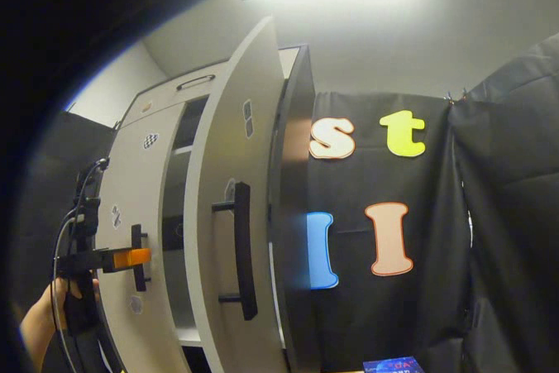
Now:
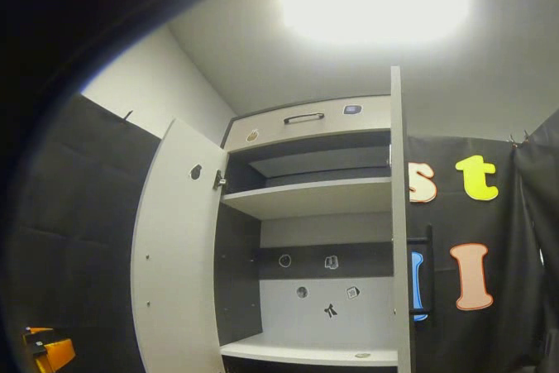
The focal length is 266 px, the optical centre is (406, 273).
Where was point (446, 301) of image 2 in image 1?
[358, 265]
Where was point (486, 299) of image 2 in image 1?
[405, 264]
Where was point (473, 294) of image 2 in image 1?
[390, 258]
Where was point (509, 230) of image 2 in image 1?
[436, 189]
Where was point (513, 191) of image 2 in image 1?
[443, 148]
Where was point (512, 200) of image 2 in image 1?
[441, 158]
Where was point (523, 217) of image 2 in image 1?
[451, 176]
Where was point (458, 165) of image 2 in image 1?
[383, 121]
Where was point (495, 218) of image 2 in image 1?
[419, 176]
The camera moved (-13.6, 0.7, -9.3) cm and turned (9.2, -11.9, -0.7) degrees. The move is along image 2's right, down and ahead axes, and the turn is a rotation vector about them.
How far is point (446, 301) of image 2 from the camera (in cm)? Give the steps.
In image 1: (358, 265)
Lens distortion: small
Corrected for the turn = (358, 265) rotated by (-9.2, 11.9, 0.7) degrees = (414, 308)
Shift in x = 414 - 446 = -32 px
Pixels from centre = 414 - 406 = 8 px
Depth = (focal length * move right - pixels from centre * move ahead) / shift = (266 * (-13.6) - 8 * (-9.3)) / (-32) = (-3617.6 - (-74.4)) / (-32) = -3543.2 / (-32) = 110.7 cm
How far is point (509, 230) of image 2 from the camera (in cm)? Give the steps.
In image 1: (436, 189)
Lens distortion: too large to triangulate
Depth ~ 116.6 cm
